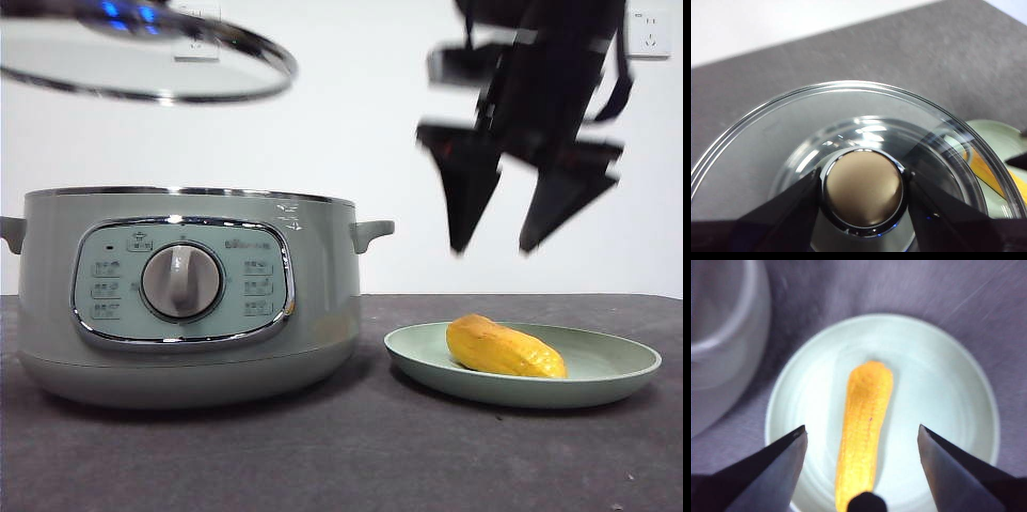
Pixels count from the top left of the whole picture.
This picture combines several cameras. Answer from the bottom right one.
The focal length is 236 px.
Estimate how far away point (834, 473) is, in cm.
22.4
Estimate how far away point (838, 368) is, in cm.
23.0
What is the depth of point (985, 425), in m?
0.21
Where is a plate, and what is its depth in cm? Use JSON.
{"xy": [943, 376], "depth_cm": 22.9}
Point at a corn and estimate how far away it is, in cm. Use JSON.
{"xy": [864, 428], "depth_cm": 19.2}
